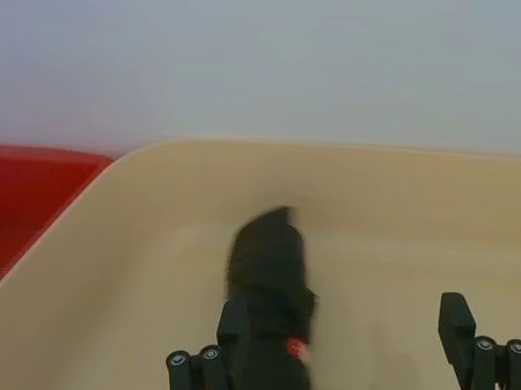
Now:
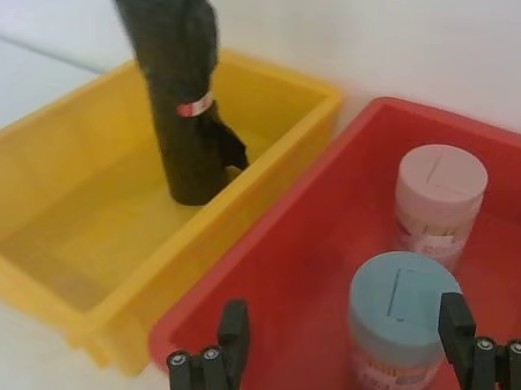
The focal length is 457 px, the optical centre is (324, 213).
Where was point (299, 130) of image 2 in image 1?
out of view
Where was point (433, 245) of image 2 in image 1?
out of view
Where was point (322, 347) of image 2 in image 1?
out of view
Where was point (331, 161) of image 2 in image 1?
out of view
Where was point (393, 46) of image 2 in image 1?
out of view
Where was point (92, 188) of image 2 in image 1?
out of view
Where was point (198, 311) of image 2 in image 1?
out of view
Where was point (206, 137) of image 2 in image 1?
out of view
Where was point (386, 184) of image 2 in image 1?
out of view
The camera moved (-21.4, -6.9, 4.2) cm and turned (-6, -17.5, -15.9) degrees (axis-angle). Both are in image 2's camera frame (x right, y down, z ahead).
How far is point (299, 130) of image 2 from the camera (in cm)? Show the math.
Same point in image 1: out of view, so can't triangulate
Depth by eye ≈ 30.4 cm
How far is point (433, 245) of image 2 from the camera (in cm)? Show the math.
Same point in image 1: out of view, so can't triangulate
Depth by eye ≈ 26.7 cm
